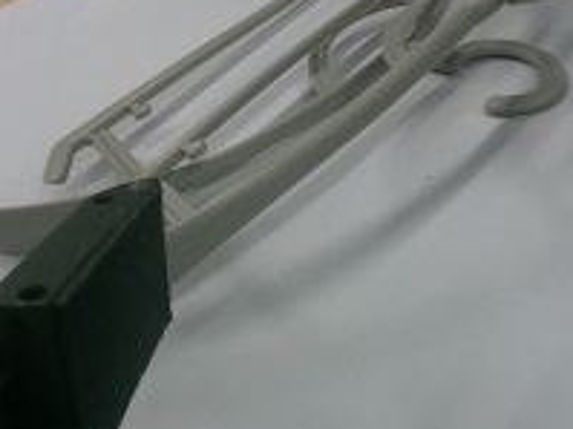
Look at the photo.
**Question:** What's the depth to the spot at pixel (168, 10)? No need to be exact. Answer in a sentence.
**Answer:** From the look of it, the spot at pixel (168, 10) is 43 cm from the camera.

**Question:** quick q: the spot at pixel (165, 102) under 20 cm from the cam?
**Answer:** Nope.

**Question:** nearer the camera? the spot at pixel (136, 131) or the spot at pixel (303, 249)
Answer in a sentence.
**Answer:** Comparing how far the spot at pixel (136, 131) and the spot at pixel (303, 249) are from the camera, the nearer is the spot at pixel (303, 249).

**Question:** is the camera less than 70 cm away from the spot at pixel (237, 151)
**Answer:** Yep.

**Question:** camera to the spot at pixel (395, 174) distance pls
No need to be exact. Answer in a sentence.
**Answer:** The camera depth at the spot at pixel (395, 174) is 28 cm.

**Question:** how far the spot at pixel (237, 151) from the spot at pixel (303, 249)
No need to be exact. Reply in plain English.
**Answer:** Straight-line distance, the spot at pixel (237, 151) to the spot at pixel (303, 249): 6 cm.

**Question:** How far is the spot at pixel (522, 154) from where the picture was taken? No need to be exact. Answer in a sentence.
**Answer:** The z-distance from the camera to the spot at pixel (522, 154) is 27 cm.

